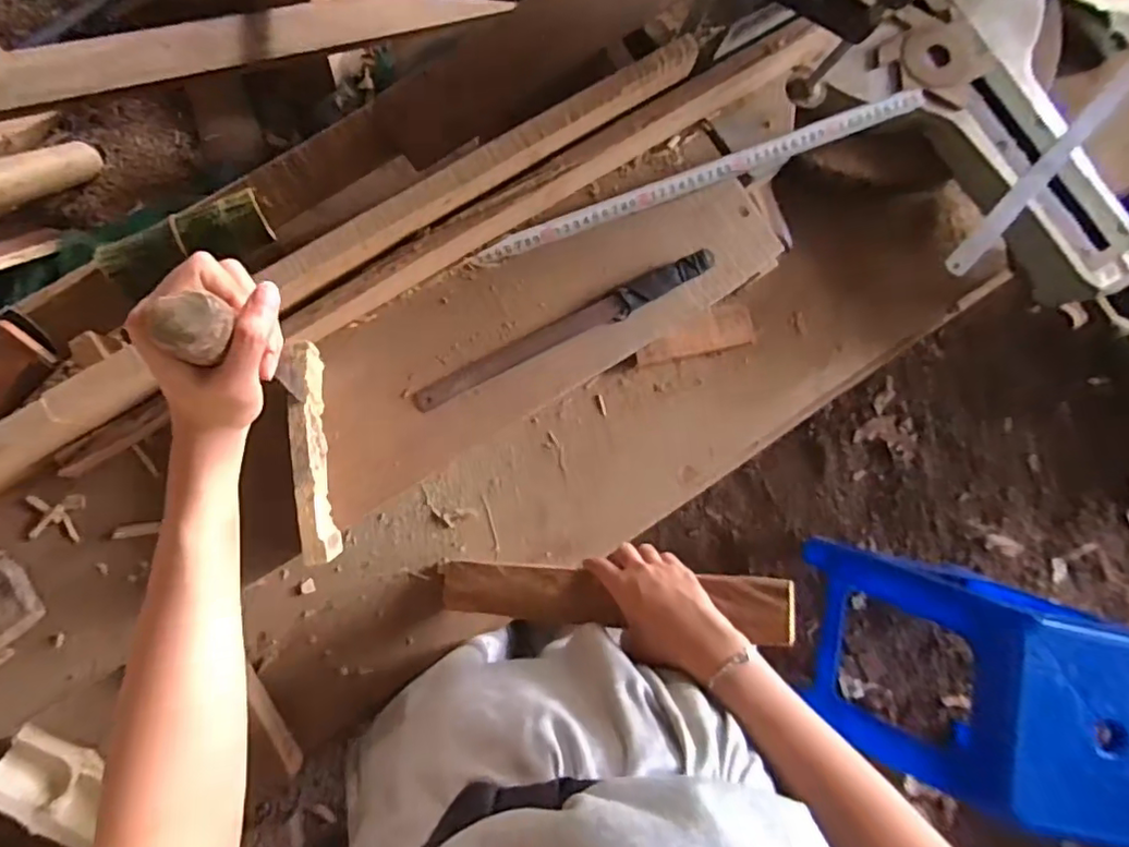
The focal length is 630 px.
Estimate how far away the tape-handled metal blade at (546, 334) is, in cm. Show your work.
Edge pixels: (415, 407), (713, 254)
Actual size ≈ 30.9 cm
Apparent size = √((713 − 415)² + (407 − 254)²) = 335 px
Distance from the camera = focal length × actual size ÷ apparent size = 630 × 30.9 ÷ 335 = 58.1 cm
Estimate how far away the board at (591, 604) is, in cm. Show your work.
Edge pixels: (442, 579), (794, 615)
Actual size ≈ 31.2 cm
Apparent size = √((794 − 442)² + (615 − 579)²) = 354 px
Distance from the camera = focal length × actual size ÷ apparent size = 630 × 31.2 ÷ 354 = 55.5 cm
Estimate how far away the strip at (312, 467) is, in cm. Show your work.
Edge pixels: (299, 342), (323, 564)
Actual size ≈ 18.5 cm
Apparent size = √((323 − 299)² + (564 − 342)²) = 223 px
Distance from the camera = focal length × actual size ÷ apparent size = 630 × 18.5 ÷ 223 = 52.3 cm
